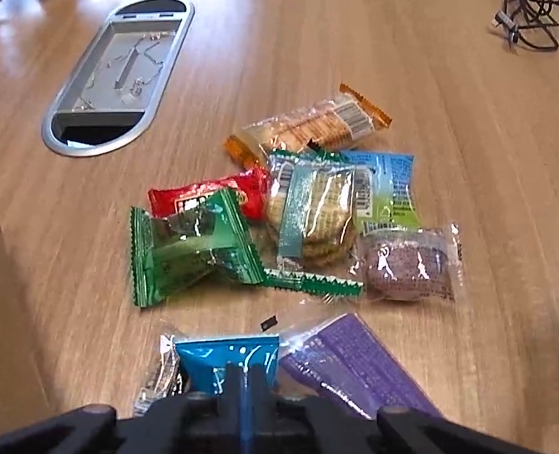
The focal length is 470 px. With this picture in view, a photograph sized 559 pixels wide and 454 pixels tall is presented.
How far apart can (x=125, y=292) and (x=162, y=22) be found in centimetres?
30.1

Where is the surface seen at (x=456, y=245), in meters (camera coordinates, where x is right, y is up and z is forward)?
(0.102, -0.010, 0.258)

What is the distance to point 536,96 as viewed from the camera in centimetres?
39.0

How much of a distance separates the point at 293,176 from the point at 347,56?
0.193 metres

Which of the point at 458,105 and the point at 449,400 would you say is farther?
the point at 458,105

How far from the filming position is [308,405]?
0.102 metres

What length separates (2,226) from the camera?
0.268 metres

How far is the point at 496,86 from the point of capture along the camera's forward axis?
0.390m

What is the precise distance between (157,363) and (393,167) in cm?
18.2

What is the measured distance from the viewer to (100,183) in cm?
29.2

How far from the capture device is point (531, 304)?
0.253 metres

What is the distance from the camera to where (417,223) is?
0.273m

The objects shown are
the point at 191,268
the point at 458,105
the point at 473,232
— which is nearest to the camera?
the point at 191,268

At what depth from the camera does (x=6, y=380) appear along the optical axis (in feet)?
0.487

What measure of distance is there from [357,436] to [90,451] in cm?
5.1

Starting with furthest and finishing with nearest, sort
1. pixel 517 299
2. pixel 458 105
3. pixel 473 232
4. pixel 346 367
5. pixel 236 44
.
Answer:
pixel 236 44
pixel 458 105
pixel 473 232
pixel 517 299
pixel 346 367

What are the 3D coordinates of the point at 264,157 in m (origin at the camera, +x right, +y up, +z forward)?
(-0.009, 0.043, 0.284)

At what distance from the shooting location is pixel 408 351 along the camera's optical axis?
232mm

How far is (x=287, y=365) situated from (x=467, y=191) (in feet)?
0.611

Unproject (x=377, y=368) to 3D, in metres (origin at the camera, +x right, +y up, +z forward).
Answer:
(0.045, -0.063, 0.200)

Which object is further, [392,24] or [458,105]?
[392,24]

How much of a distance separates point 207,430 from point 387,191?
0.688ft
